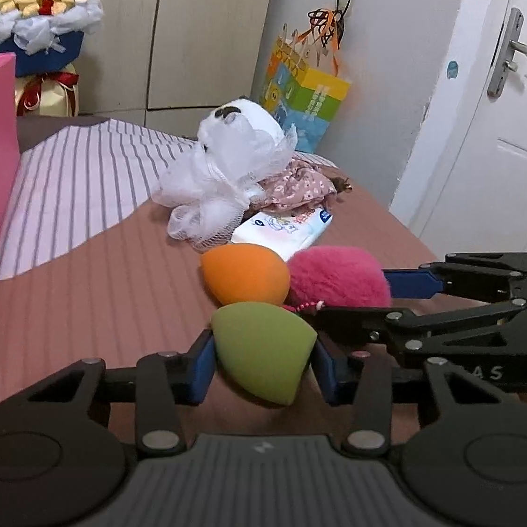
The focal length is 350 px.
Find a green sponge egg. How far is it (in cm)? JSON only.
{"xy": [262, 350], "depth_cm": 13.0}
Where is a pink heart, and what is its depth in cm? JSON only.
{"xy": [337, 278], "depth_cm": 18.2}
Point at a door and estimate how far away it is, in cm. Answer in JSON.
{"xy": [515, 107], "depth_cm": 60.6}
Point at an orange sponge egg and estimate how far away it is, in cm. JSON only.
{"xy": [243, 272], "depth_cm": 17.9}
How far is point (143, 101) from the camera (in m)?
0.88
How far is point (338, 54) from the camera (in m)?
0.68
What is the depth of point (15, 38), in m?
0.41
